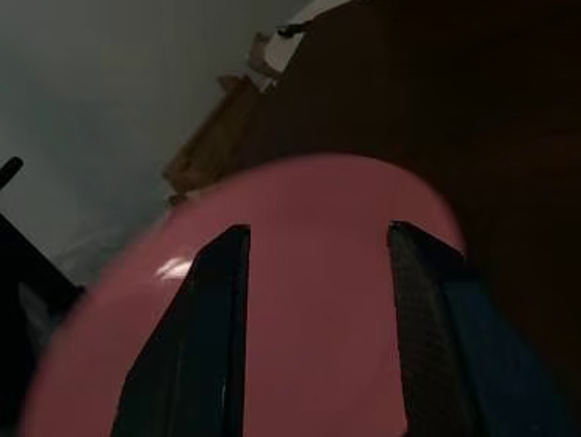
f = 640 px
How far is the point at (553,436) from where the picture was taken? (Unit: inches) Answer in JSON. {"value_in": 2.8}
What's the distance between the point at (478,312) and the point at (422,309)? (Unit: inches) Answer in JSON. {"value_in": 0.4}
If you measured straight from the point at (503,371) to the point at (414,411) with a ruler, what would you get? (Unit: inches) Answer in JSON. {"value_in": 0.7}
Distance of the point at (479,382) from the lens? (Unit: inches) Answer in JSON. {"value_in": 2.9}
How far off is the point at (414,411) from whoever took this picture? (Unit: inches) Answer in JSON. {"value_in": 3.5}
